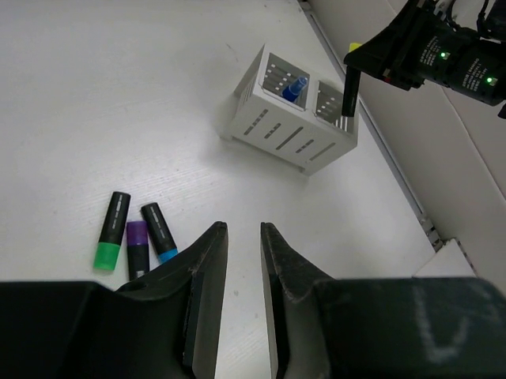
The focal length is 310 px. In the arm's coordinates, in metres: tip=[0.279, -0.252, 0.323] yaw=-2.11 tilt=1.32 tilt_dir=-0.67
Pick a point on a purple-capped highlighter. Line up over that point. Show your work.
Purple-capped highlighter: at (137, 248)
Spot straight below the gripper: (149, 288)
Gap right in the picture ≈ -0.023 m
Gap up in the picture ≈ 0.048 m
Picture right, in the arm's axes = (cos(yaw), sin(yaw)) = (cos(-2.11), sin(-2.11)) = (-0.513, -0.858)
Picture up, in the arm's axes = (-sin(yaw), cos(yaw)) = (0.858, -0.513)
Move = gap right · picture right + gap up · picture up = -0.023 · (-0.513, -0.858) + 0.048 · (0.858, -0.513) = (0.053, -0.005) m
Goal = tip + move = (0.279, -0.252) + (0.053, -0.005) = (0.332, -0.257) m
Length of the move = √(0.053² + (-0.005)²) = 0.053 m
Lined up before moving (within 0.02 m)? 0.053 ≥ 0.02, so no
